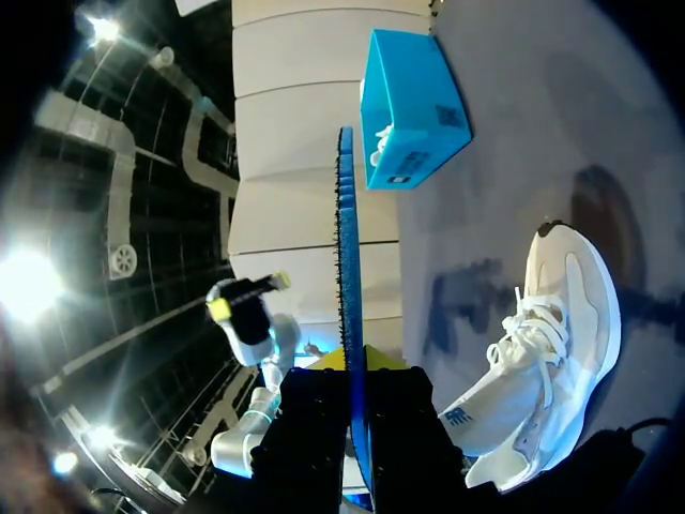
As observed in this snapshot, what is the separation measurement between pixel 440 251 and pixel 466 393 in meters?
0.392

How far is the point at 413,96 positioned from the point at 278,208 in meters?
1.568

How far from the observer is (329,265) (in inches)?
66.68

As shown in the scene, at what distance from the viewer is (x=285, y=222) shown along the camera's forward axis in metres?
1.643

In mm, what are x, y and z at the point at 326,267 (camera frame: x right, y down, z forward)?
(-229, 27, 1701)

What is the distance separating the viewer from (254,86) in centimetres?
134.7

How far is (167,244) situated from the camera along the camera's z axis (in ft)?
13.869

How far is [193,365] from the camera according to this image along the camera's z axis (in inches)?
182.86

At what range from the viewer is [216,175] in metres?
5.546

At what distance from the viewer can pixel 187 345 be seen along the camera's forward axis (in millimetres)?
4605

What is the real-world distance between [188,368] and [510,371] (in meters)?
7.091

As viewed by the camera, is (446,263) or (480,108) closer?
(480,108)

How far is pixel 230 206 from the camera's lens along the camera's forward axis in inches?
246.13

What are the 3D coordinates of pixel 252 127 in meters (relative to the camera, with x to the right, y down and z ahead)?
(-0.915, -1.181, 1.548)

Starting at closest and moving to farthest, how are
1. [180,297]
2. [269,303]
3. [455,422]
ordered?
[455,422] < [269,303] < [180,297]

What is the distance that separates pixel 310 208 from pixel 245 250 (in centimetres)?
60.0

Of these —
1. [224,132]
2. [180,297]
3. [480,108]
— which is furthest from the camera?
[224,132]

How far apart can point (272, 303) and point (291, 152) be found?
132.4 centimetres

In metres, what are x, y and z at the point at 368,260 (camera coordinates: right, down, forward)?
(0.087, -0.022, 1.704)

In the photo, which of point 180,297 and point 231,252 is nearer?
point 231,252

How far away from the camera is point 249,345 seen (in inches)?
13.55

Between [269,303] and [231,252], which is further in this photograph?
[269,303]

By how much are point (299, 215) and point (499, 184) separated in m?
1.560
